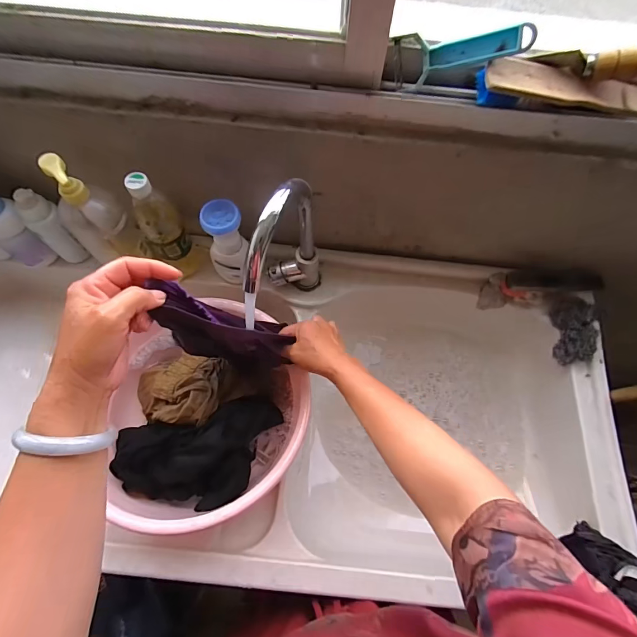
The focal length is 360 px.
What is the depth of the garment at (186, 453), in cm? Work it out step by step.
Edge pixels: (110, 469), (283, 423)
Physical span ≈ 28.4 cm
Span in pixels = √((283 − 110)² + (469 − 423)²) = 179 px
Depth = focal length × physical span / span in pixels = 360 × 28.4 / 179 = 57.1 cm
